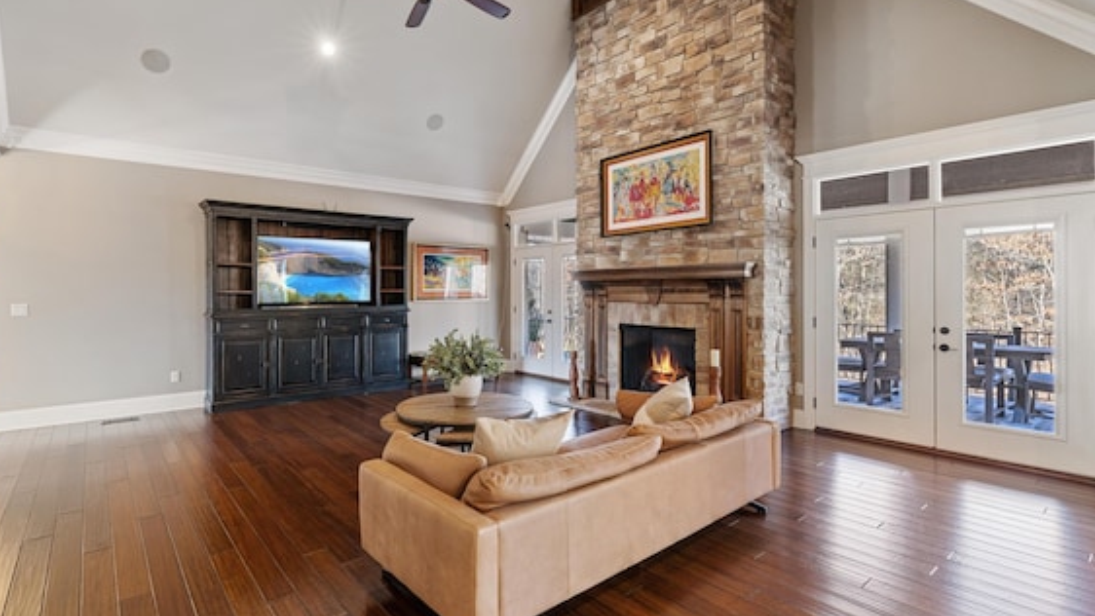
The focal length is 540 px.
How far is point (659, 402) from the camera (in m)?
3.172
